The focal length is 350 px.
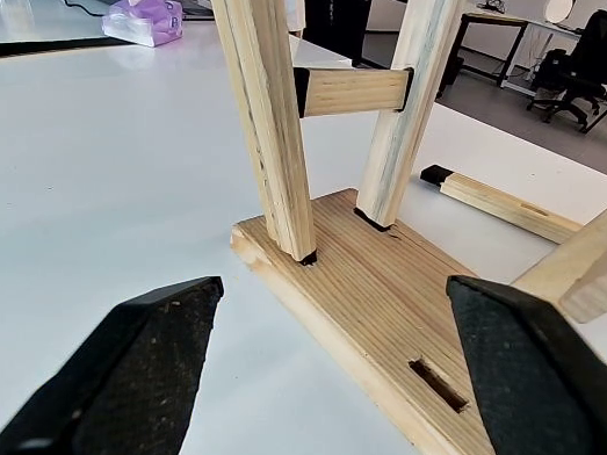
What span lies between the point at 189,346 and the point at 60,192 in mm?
293

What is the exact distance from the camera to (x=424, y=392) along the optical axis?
0.561 ft

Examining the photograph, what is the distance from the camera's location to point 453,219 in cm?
37.5

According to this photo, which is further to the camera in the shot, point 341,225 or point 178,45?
point 178,45

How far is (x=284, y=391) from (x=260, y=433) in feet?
0.08

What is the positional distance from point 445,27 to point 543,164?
1.462 ft

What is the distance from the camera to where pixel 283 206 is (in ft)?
0.70

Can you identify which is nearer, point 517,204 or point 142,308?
point 142,308

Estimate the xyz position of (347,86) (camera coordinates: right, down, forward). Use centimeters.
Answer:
(2.5, -7.8, 20.4)

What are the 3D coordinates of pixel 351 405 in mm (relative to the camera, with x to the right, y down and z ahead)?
(27, 100, 188)

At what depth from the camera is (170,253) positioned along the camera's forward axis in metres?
0.27

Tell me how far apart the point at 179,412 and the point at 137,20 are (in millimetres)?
742

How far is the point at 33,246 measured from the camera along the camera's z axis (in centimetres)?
25.6

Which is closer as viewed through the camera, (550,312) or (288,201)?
(550,312)

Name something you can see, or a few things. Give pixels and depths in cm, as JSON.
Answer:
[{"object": "purple tissue pack", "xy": [144, 21], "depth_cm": 65.4}]

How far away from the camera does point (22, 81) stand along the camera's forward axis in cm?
47.2

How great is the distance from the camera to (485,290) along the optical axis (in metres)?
0.08

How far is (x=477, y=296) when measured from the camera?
0.255 feet
